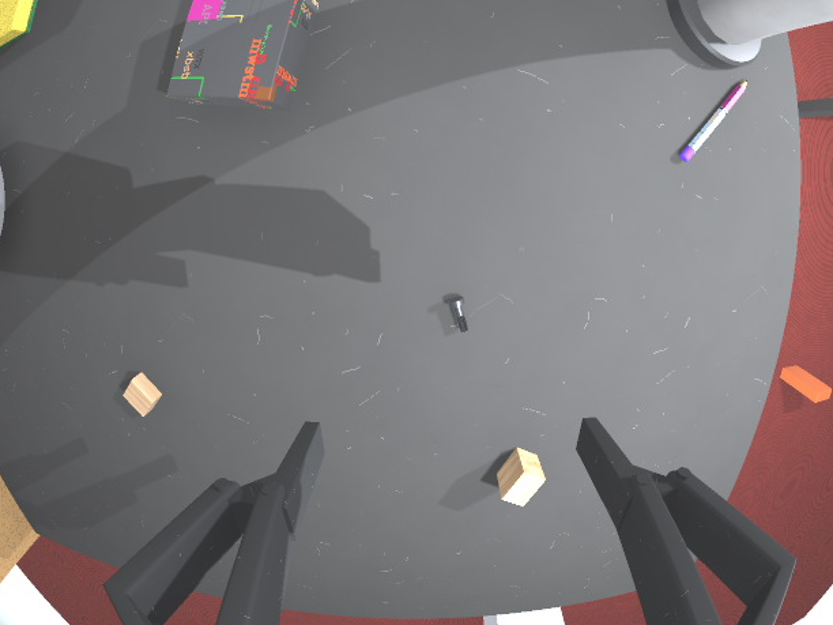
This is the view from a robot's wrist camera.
Can you tell me how I should move the hand, sideways, vertically and forward or back, to get to the pencil at 712,123?
a: left: 20.8 cm, then up: 15.4 cm, then forward: 14.4 cm b: right: 20.8 cm, then up: 15.4 cm, then forward: 14.4 cm c: left: 20.8 cm, then down: 15.4 cm, then forward: 14.4 cm d: right: 20.8 cm, then down: 15.4 cm, then forward: 14.4 cm
b
my fingertips and point 86,134: how far apart?
a: 74.2 cm b: 38.0 cm c: 282.7 cm d: 144.9 cm
b
Q: in the gripper frame, how should the end effector translate to align with the box at 242,51?
a: left: 12.1 cm, then up: 17.8 cm b: left: 12.1 cm, then down: 17.8 cm c: right: 12.1 cm, then down: 17.8 cm d: right: 12.1 cm, then up: 17.8 cm
a
To grab point 519,386, do I steer left or right?
a: right b: left
a
